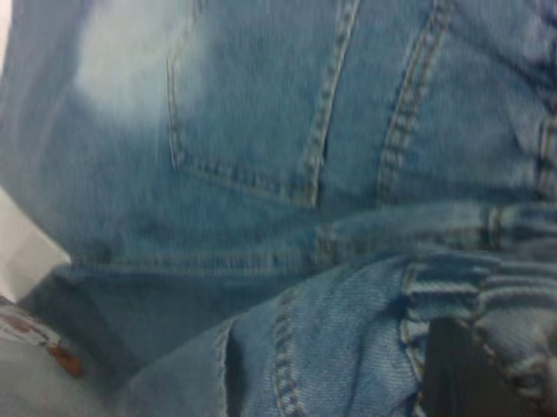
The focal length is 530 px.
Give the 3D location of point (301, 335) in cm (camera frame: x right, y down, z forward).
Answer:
(0.9, 3.8, 16.5)

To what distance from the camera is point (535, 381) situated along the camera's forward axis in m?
0.107

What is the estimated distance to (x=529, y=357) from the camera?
0.352 ft

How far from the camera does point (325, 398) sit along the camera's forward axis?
0.517 ft

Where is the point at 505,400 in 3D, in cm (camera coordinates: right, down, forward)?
(3.4, 2.8, 7.9)

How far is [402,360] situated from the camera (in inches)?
5.33

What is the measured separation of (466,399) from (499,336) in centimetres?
4.3

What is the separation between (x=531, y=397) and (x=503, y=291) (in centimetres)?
2.3

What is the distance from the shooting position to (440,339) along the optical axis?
0.104 meters

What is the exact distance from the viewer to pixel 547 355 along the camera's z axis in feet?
0.330

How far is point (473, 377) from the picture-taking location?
0.289 feet

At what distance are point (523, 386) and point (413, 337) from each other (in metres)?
0.024

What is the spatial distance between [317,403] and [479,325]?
0.195 feet

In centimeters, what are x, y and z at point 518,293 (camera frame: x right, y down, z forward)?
(5.3, 1.8, 11.6)

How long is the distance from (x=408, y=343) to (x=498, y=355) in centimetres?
2.0

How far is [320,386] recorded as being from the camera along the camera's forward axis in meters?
0.159

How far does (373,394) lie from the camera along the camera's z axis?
0.143 m
